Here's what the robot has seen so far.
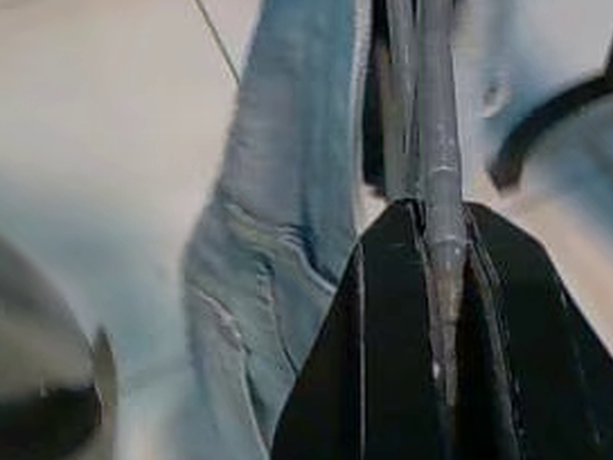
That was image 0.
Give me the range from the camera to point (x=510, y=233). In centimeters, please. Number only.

9.0

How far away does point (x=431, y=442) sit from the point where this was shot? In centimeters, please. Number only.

7.0

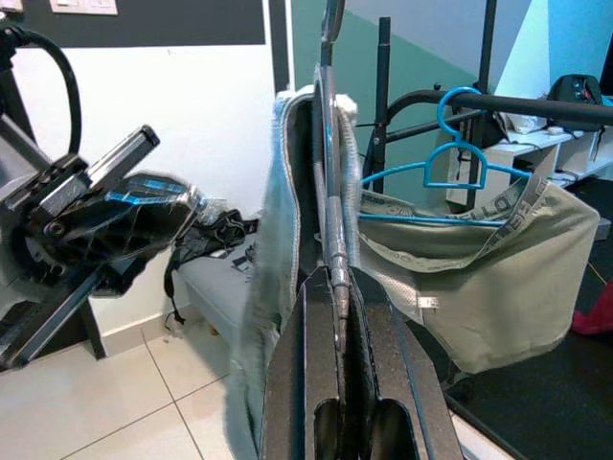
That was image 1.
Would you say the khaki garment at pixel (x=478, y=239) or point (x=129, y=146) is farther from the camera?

khaki garment at pixel (x=478, y=239)

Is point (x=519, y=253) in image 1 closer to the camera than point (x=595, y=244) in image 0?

Yes.

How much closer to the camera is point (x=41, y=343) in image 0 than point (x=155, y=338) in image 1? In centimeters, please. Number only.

97.5

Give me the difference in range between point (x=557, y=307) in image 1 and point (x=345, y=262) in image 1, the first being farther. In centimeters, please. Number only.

37.0

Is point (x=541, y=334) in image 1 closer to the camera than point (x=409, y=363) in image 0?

No.

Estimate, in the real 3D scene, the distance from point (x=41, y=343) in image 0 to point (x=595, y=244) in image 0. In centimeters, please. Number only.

59.0

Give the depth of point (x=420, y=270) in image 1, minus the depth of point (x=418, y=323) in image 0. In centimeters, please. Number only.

43.8

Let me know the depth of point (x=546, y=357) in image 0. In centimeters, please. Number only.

7.5

